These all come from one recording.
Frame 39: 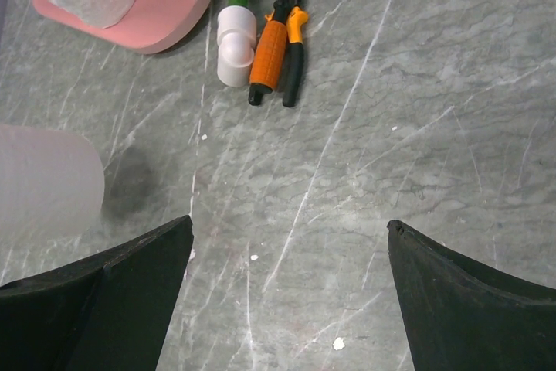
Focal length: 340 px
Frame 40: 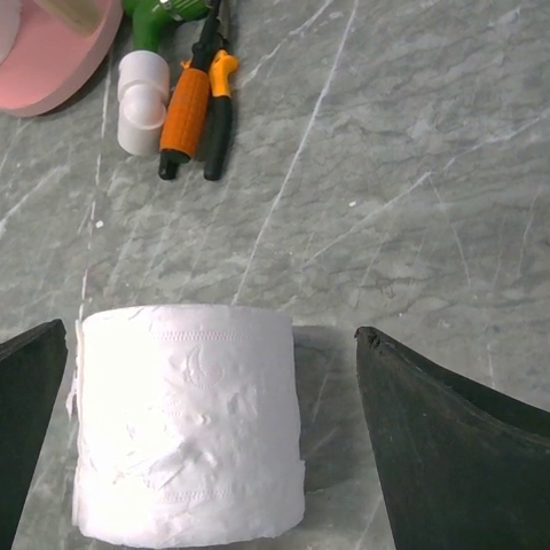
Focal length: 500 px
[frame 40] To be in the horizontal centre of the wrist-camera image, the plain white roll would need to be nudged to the right.
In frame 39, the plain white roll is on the left.
